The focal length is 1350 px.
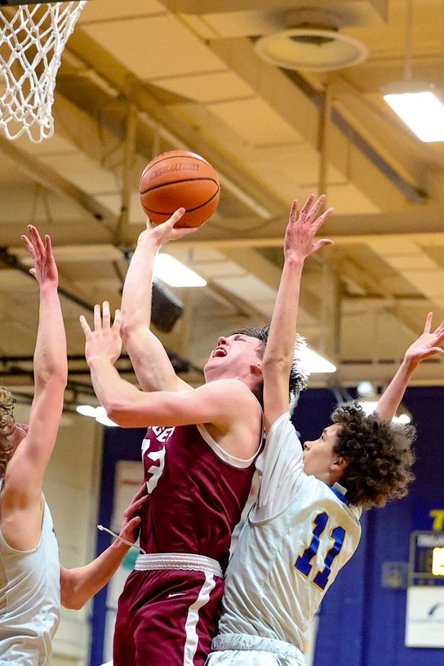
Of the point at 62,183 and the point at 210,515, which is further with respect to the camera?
the point at 62,183

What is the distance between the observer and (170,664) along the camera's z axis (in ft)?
12.8

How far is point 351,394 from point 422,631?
135 inches

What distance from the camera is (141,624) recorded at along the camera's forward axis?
400 centimetres

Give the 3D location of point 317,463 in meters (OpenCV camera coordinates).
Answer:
(0.33, 0.44, 4.57)

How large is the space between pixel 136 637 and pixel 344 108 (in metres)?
9.45

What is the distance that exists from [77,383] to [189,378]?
5.19ft

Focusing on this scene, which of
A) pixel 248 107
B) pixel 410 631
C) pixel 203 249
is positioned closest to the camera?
pixel 248 107

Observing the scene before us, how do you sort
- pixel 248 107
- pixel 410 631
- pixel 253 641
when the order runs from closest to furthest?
1. pixel 253 641
2. pixel 248 107
3. pixel 410 631

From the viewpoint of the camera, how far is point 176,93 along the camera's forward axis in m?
12.3

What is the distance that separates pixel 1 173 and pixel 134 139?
2.66m

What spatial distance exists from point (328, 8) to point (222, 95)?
2.14 metres

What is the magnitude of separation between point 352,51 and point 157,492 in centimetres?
682

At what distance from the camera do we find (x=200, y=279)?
13918 mm

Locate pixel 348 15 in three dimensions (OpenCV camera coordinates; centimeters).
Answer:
(95, -238, 1011)

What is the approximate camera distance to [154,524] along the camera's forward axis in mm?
4173

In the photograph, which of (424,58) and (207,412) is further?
(424,58)

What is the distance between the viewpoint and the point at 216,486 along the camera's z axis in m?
4.20

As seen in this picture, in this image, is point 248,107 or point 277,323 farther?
point 248,107

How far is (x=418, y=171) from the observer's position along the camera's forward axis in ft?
47.0

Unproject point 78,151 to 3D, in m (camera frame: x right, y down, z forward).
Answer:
(-1.39, -1.77, 13.18)

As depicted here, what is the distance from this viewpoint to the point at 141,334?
427cm

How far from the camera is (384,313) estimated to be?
18.5 meters
